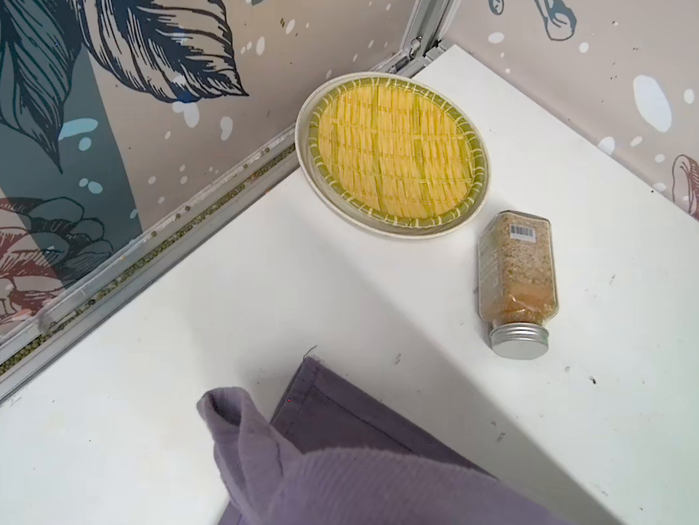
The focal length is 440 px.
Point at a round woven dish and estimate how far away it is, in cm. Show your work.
Location: (390, 148)
Edges: (296, 128), (487, 182)
Size in the image = √((487 − 296)² + (182 − 128)²) = 198 px
Physical size ≈ 19.2 cm
Distance = focal length × physical size ÷ size in the image = 440 × 19.2 ÷ 198 = 42.7 cm
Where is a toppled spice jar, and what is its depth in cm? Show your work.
Location: (516, 249)
Edges: (516, 212), (519, 358)
Size in the image = √((519 − 516)² + (358 − 212)²) = 146 px
Physical size ≈ 11.9 cm
Distance = focal length × physical size ÷ size in the image = 440 × 11.9 ÷ 146 = 35.9 cm
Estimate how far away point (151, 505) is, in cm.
29.9
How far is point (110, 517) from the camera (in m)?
0.293
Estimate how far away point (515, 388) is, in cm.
37.3
